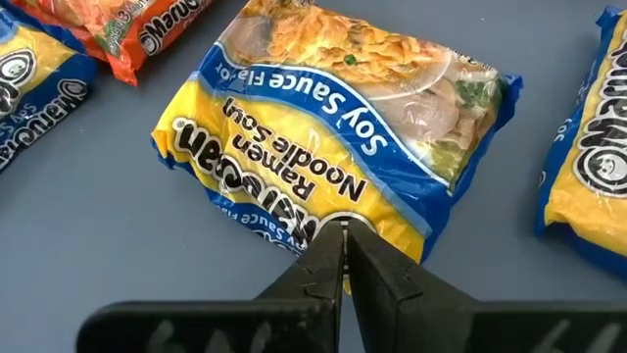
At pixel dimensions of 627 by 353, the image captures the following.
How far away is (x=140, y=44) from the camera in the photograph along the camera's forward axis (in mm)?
164

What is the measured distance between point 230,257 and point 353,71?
0.091 meters

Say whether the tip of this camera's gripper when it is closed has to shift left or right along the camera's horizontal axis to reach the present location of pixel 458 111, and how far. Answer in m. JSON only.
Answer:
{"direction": "right", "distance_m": 0.043}

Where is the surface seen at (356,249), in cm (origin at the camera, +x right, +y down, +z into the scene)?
(1.1, 1.9, 8.7)

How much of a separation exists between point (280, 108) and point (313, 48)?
0.029m

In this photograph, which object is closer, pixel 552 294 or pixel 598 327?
pixel 598 327

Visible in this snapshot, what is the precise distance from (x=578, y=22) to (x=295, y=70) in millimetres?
174

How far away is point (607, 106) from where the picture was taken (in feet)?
0.419

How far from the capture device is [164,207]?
0.146 metres

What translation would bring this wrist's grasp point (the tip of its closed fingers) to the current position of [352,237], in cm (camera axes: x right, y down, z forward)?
(0.0, -0.2, -1.8)

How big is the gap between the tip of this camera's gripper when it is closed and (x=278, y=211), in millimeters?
26

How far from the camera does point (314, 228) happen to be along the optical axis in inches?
4.38

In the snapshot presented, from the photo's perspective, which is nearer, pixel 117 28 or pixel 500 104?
pixel 500 104

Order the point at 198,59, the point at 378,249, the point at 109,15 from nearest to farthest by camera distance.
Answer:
the point at 378,249
the point at 109,15
the point at 198,59

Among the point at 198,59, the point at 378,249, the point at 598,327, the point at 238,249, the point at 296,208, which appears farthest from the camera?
the point at 198,59

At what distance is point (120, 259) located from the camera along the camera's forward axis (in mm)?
137

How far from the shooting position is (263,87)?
0.128 m

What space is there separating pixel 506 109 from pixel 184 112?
125 millimetres

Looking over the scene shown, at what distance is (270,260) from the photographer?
0.436ft

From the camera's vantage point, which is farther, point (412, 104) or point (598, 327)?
point (412, 104)

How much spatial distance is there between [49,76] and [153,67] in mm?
49

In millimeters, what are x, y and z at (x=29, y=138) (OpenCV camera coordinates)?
(-148, -21, 163)

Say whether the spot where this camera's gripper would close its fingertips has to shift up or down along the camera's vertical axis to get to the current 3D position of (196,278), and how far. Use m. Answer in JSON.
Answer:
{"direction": "down", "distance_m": 0.022}

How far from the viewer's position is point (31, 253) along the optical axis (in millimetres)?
140

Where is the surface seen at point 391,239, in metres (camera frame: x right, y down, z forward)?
(0.026, 0.021, 0.109)

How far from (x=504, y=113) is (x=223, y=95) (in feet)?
0.367

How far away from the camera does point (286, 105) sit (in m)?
0.124
